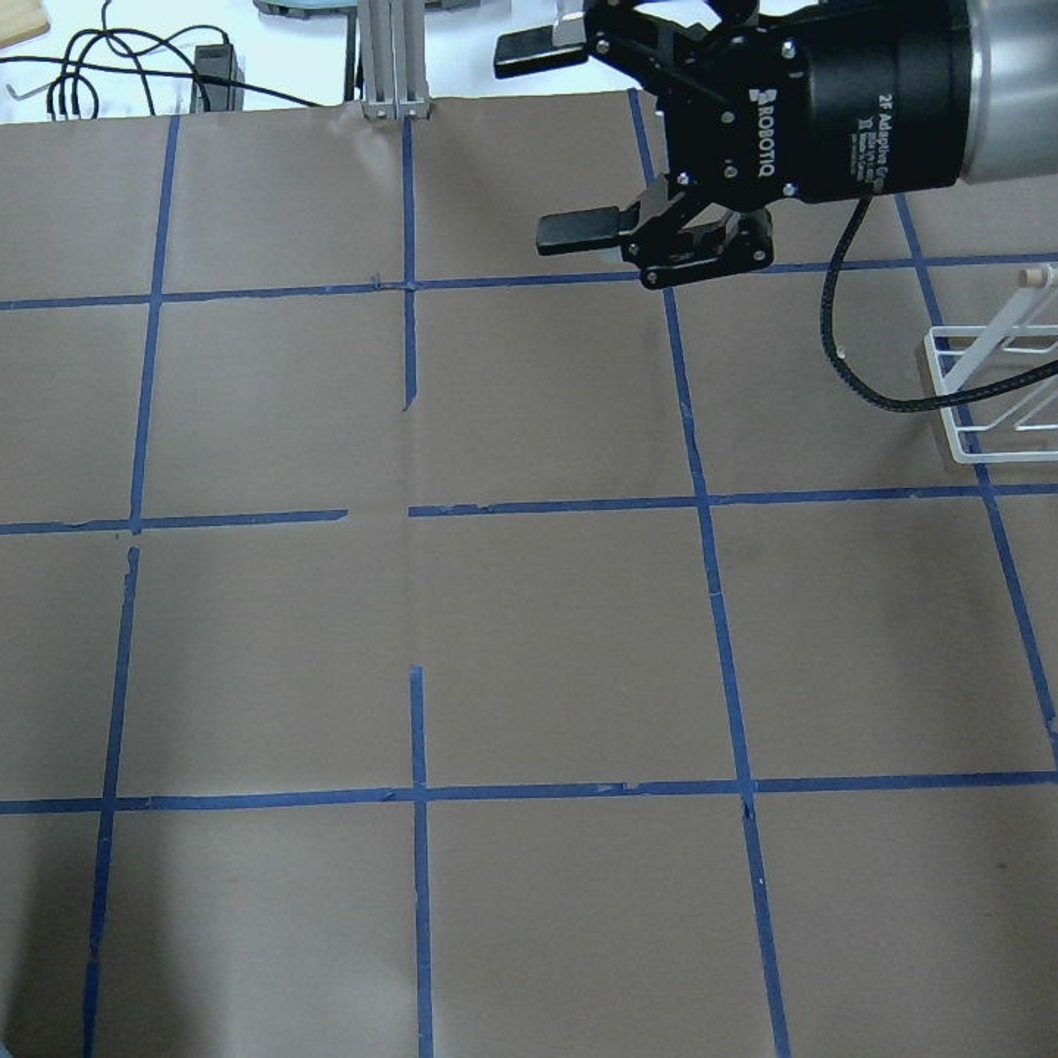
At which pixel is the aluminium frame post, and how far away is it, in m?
(393, 46), 0.988 m
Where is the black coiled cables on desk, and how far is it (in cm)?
(200, 53), 121.4 cm
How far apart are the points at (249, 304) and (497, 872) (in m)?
0.563
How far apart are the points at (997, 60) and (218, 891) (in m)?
0.685
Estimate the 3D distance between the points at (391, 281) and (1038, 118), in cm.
67.0
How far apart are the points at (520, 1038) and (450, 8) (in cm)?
110.5
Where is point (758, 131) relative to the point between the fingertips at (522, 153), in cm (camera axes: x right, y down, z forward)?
9.0, 0.6, -4.2
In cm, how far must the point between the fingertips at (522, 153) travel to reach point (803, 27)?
12.1
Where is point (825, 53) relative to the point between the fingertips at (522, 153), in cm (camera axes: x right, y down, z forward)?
10.1, -0.8, -7.8
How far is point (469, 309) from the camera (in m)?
0.964
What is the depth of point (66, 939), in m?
0.754
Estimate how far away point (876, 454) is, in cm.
88.0
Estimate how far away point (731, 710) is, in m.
0.800
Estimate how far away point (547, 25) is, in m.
0.405
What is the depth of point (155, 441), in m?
0.930
